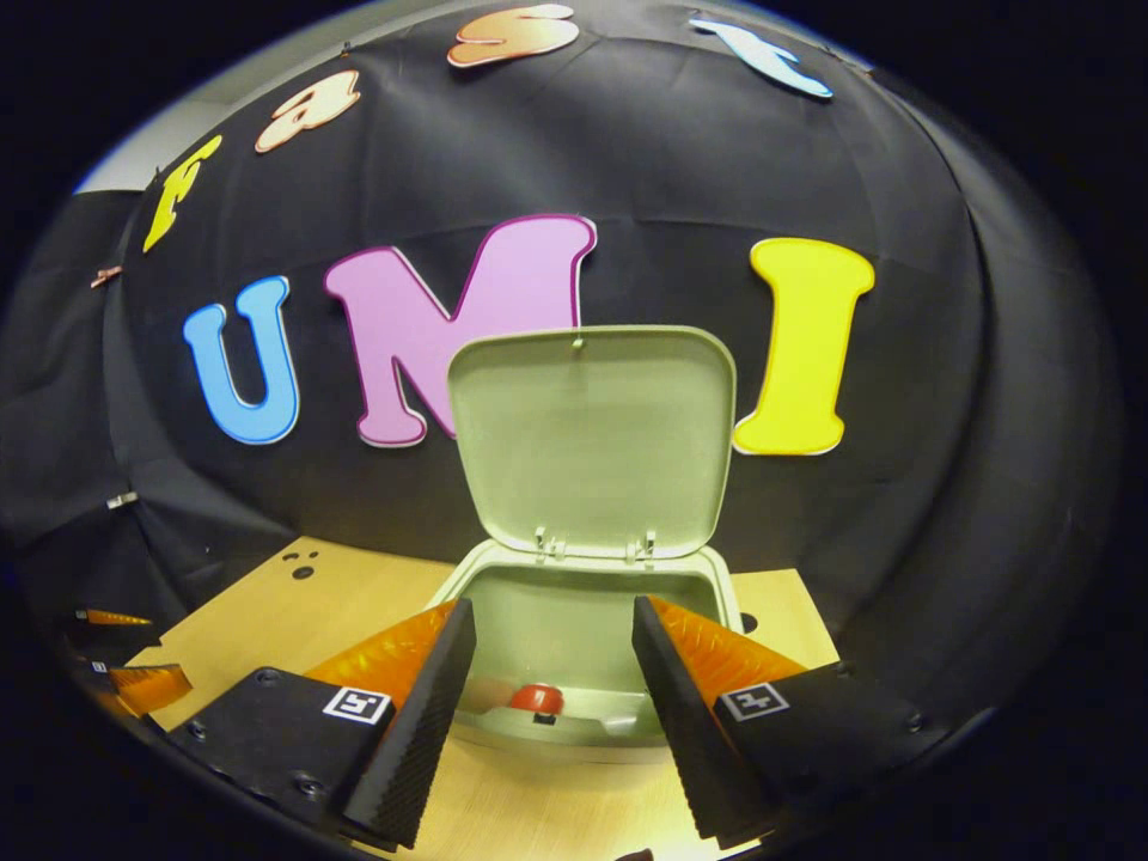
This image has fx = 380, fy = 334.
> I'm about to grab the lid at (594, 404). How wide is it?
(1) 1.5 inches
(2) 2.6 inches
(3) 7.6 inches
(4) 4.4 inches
3
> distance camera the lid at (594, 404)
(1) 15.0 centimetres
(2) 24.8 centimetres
2
